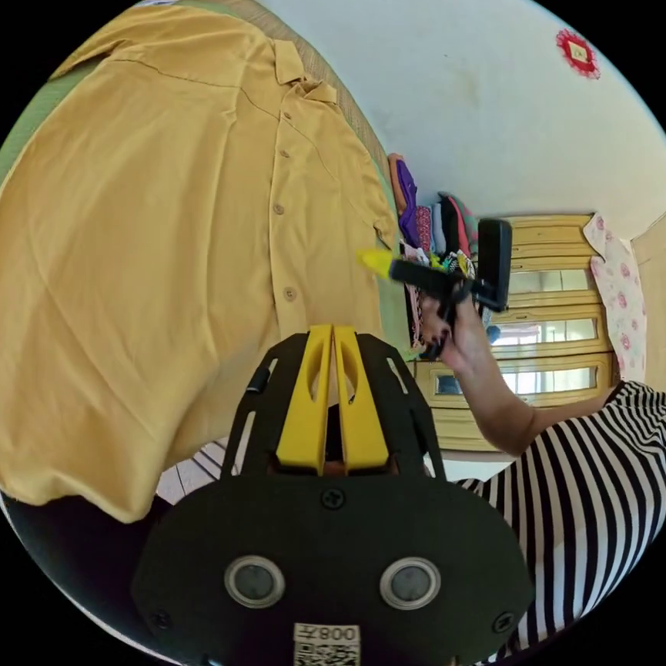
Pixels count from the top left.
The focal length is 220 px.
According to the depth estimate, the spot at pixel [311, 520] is 1.6 inches from the camera.
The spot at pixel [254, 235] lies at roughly 9.7 inches from the camera.
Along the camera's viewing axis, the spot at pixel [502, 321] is 63.8 inches out.
